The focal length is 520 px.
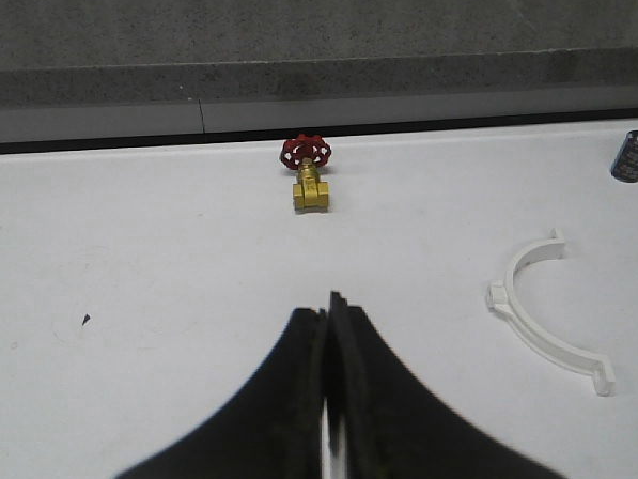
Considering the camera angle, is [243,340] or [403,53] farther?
[403,53]

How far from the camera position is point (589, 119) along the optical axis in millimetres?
615

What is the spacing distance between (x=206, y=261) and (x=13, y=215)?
198 millimetres

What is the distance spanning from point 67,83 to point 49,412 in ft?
1.028

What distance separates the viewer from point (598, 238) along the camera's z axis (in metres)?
0.476

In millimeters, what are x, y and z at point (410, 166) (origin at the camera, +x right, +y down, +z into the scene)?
(98, -78, 555)

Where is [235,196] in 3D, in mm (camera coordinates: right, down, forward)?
(-83, -43, 521)

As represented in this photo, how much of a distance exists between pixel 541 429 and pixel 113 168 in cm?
45.8

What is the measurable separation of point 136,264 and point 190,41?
0.246m

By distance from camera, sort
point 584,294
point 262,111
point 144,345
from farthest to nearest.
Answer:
1. point 262,111
2. point 584,294
3. point 144,345

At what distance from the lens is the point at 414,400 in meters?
0.080

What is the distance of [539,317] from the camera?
0.419 m

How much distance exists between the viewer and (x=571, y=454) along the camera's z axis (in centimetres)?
34.2

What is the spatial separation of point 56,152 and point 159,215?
0.543 ft

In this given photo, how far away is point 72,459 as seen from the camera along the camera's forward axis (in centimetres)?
34.3

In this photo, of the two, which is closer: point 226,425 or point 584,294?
point 226,425

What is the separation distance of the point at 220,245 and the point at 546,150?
1.204 feet

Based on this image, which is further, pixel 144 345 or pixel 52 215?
pixel 52 215

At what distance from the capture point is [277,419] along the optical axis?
0.245 ft

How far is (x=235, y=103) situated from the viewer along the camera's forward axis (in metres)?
0.556

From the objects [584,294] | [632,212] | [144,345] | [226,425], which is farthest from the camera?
[632,212]

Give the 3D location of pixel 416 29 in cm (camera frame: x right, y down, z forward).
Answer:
(10.6, -23.0, 56.7)

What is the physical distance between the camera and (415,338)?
0.406 meters
